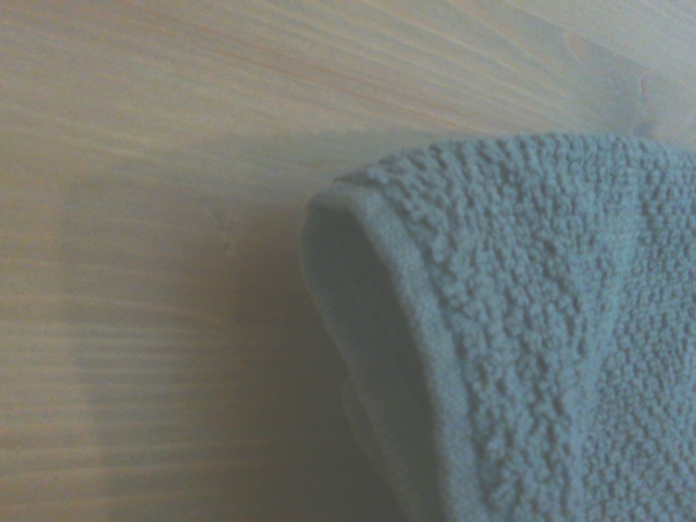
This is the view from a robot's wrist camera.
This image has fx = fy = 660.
**how far is point (364, 56) from point (257, 263) in real life
[centimetres]**
roughly 5.7 centimeters

**how far is point (309, 95) from point (181, 471) in real life
[centimetres]**
roughly 8.0 centimeters

**how far is point (289, 117) from point (386, 37) in real life
[centimetres]**
roughly 3.6 centimeters

**please estimate depth for point (289, 117)
[centimetres]**
roughly 13.8 centimeters

**How much distance separates the camera from point (386, 37) (centimetres)?**
roughly 15.6 centimeters

**Give me the range from the camera to point (181, 471). [centimetres]**
roughly 11.8 centimeters

**Along the viewing direction, how far away is point (173, 41) (centimetres)?**
roughly 12.5 centimeters

**If I'm looking through this camera, how far away is point (309, 95) (centimetres)?**
roughly 14.2 centimeters

